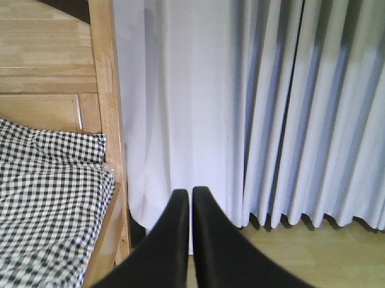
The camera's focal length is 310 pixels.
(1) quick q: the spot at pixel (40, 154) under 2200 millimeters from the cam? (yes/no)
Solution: yes
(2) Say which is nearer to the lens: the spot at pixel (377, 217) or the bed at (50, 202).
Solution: The bed at (50, 202) is in front.
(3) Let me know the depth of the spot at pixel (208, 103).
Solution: It's about 1141 millimeters away.
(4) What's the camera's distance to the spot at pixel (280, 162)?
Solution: I'd say 1358 millimeters.
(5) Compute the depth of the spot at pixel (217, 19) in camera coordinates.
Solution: Looks like 1046 millimeters.
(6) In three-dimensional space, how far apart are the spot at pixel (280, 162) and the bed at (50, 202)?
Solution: Approximately 921 millimeters.
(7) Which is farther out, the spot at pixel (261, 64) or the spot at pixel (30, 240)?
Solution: The spot at pixel (261, 64), by depth.
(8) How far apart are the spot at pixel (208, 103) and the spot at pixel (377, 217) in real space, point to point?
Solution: Best guess: 1001 millimeters.
